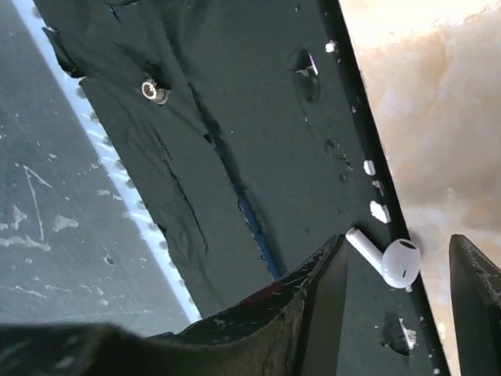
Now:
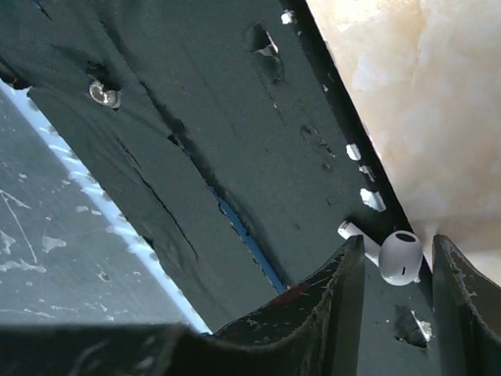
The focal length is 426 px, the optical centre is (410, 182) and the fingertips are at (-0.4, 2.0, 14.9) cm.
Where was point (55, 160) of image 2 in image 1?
[89, 145]
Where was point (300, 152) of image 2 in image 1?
[321, 163]
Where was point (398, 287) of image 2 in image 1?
[395, 291]
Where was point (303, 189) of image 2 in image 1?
[318, 196]
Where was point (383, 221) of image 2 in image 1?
[387, 231]
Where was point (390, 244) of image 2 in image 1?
[394, 249]
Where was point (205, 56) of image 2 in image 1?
[252, 70]
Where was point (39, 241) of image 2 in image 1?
[51, 220]
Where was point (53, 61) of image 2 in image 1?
[113, 57]
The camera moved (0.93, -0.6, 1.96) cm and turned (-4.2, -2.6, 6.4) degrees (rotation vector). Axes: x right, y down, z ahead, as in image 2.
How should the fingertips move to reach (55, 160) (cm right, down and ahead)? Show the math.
Match in image 1: (89, 145)
Lens distortion: small
Corrected for the turn = (89, 145) rotated by (4.2, 2.6, -6.4) degrees = (113, 149)
Disparity in x = 113 - 55 = 58 px
Pixels from centre = 113 - 410 = -297 px
Depth = (focal length × move right - pixels from centre × move ahead) / disparity = (426 × 0.93 - (-297) × 1.96) / 58 = (396.18 - (-582.12)) / 58 = 978.3 / 58 = 16.9 cm
Right of the camera ≈ -14.3 cm
Down from the camera ≈ -0.9 cm
From the fingertips = (right, down, depth) - fingertips = (-14.3, -0.9, 16.9) - (-0.4, 2.0, 14.9) = (-13.9, -2.9, 2.0) cm
Between the fingers? no
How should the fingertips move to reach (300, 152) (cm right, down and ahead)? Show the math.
Match in image 1: (321, 163)
Lens distortion: small
Corrected for the turn = (321, 163) rotated by (4.2, 2.6, -6.4) degrees = (337, 141)
Disparity in x = 337 - 300 = 37 px
Pixels from centre = 337 - 410 = -73 px
Depth = (focal length × move right - pixels from centre × move ahead) / disparity = (426 × 0.93 - (-73) × 1.96) / 37 = (396.18 - (-143.08)) / 37 = 539.26 / 37 = 14.6 cm
Right of the camera = (x - centre x) × depth / focal length = (300 - 410) × 14.6 / 426 = -3.8 cm
Down from the camera = (y - centre y) × depth / focal length = (152 - 182) × 14.6 / 426 = -1.0 cm
From the fingertips = (right, down, depth) - fingertips = (-3.8, -1.0, 14.6) - (-0.4, 2.0, 14.9) = (-3.4, -3.0, -0.3) cm
Between the fingers? no
